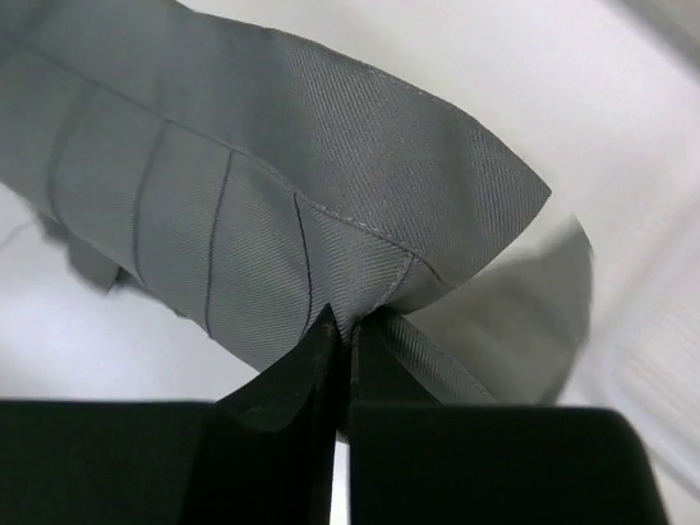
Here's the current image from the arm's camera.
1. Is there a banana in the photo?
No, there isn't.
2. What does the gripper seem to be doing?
It seems to be picking up or handling a piece of grey fabric.
3. I'm wondering how far the surface at (316, 107) is from the surface at (222, 240). A rough figure will do. Don't use digits.
five centimetres
4. Let me check the distance from the cloth located at (268, 202) to the surface at (488, 207). A rough figure will do. Don't use digits.
six centimetres
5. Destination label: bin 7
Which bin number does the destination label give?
The label gives bin 7.
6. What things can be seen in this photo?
A piece of grey stitched fabric, dark gripper fingers and a white surface.
